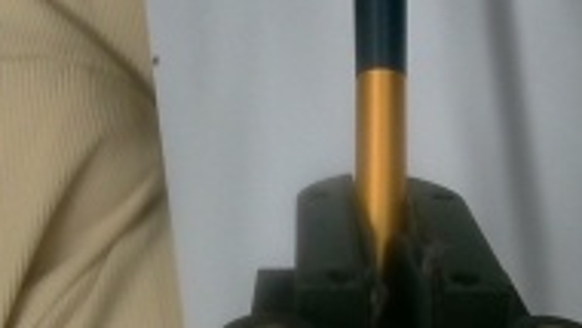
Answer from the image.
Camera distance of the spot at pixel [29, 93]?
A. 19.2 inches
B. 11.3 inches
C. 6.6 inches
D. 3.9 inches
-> B
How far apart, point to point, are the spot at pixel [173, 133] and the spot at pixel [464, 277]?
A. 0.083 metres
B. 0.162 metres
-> B
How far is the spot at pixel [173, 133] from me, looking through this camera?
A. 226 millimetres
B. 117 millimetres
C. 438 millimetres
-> A
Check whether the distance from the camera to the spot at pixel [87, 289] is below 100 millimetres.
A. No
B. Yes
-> A
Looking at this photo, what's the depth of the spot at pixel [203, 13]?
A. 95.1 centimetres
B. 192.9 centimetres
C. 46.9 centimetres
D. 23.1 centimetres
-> D
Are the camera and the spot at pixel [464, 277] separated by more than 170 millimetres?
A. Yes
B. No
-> B
